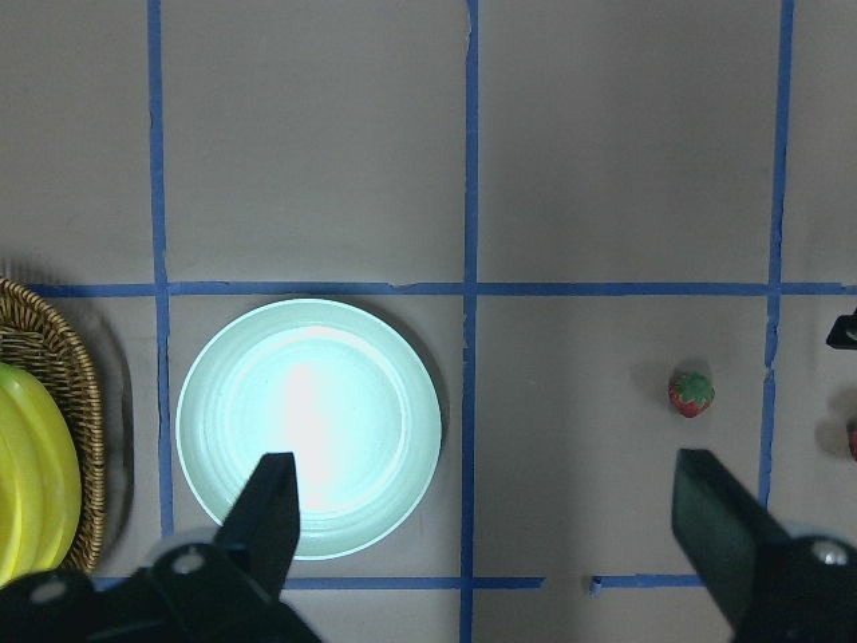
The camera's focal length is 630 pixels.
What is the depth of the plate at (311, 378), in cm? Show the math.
Actual size ≈ 19.9 cm
Opposite edges: (189, 371), (430, 479)
Size in pixels = √((430 - 189)² + (479 - 371)²) = 264 px
Distance = focal length · actual size / size in pixels = 630 · 19.9 / 264 = 47.5 cm
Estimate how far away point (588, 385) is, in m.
0.494
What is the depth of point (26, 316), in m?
0.462
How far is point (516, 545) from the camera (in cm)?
50.3
